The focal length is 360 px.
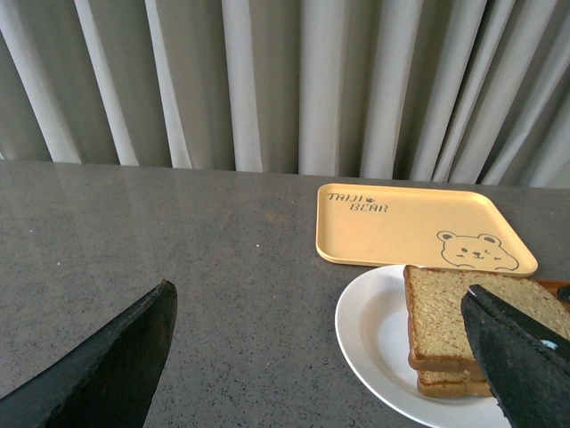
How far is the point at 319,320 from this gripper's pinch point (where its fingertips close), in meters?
0.321

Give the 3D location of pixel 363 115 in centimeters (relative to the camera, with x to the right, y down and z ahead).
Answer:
(15.2, -19.9, 68.4)

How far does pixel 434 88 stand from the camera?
617mm

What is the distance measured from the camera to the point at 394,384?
320 millimetres

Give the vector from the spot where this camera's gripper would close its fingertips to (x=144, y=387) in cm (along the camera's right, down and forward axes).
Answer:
(-4.2, 1.8, -1.9)

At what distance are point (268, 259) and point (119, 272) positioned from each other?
7.89 inches

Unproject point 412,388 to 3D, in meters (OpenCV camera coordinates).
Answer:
(0.121, 0.160, 0.333)

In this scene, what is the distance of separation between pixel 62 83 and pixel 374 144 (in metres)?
0.612

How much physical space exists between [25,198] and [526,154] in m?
0.943

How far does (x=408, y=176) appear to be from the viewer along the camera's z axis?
0.729 meters

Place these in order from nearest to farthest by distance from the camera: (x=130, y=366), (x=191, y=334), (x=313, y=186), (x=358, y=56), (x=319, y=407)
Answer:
(x=130, y=366), (x=319, y=407), (x=191, y=334), (x=358, y=56), (x=313, y=186)

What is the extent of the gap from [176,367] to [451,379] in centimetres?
25.9

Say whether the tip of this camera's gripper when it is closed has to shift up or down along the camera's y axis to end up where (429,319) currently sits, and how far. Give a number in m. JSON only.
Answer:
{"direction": "down", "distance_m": 0.072}

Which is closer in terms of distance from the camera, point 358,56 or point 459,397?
point 459,397

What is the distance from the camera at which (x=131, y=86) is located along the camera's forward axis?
671mm

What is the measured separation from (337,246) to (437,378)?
0.765ft

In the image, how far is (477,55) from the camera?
56.1cm

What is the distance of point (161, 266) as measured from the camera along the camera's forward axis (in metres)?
0.487

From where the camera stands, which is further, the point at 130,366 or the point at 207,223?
the point at 207,223

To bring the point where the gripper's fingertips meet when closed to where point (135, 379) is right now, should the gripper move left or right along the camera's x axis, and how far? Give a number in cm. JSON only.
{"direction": "left", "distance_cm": 4.2}

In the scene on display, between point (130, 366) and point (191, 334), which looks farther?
point (191, 334)

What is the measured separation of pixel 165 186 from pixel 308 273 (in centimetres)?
36.5

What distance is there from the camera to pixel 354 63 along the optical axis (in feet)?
2.024

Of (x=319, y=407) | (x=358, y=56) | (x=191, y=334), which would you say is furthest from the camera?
(x=358, y=56)

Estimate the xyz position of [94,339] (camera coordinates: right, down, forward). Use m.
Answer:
(-0.040, 0.025, 0.074)

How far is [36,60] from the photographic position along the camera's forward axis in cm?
63.4

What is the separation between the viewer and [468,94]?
1.944ft
